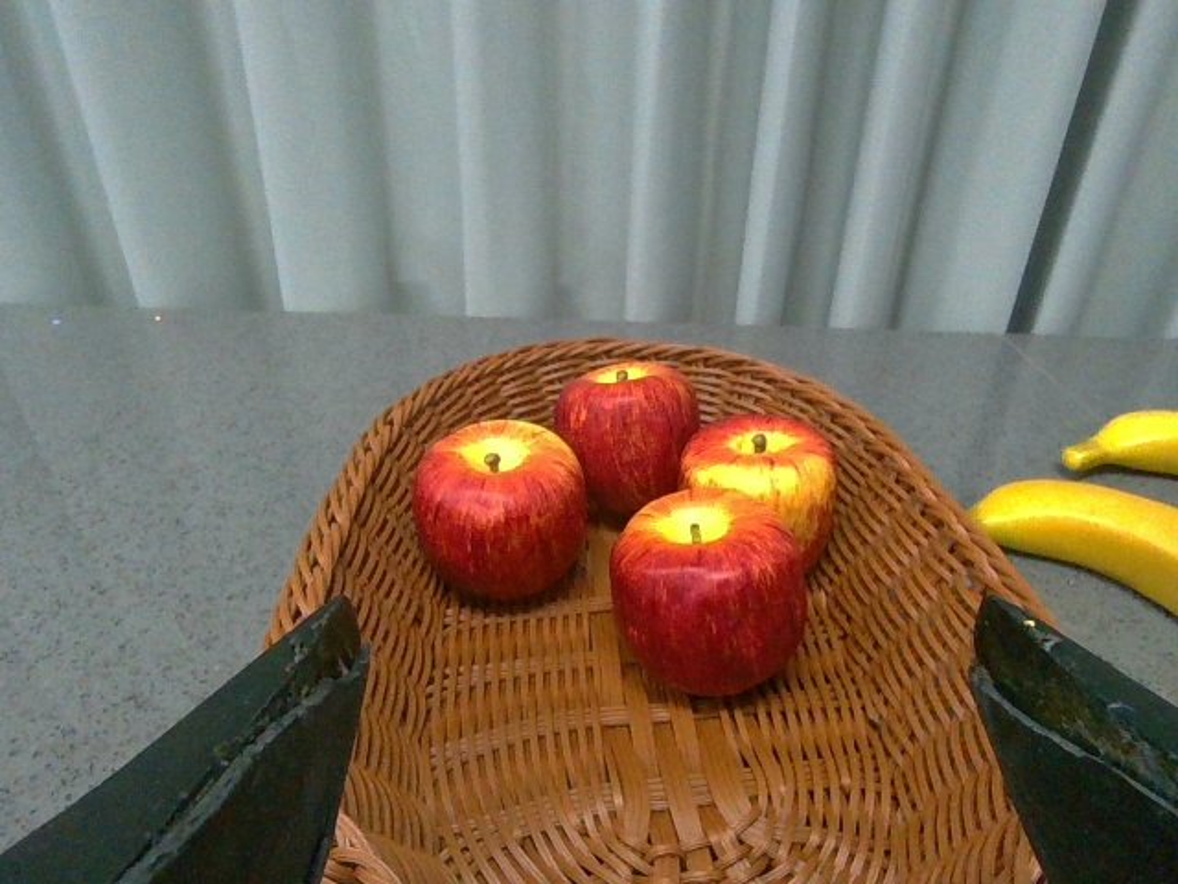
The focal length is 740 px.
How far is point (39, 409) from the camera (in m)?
0.483
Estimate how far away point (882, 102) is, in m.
0.562
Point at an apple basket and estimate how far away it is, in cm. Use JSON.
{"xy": [521, 754], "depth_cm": 24.8}
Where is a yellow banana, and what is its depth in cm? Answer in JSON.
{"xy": [1114, 533], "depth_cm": 33.6}
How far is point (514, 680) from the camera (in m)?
0.275
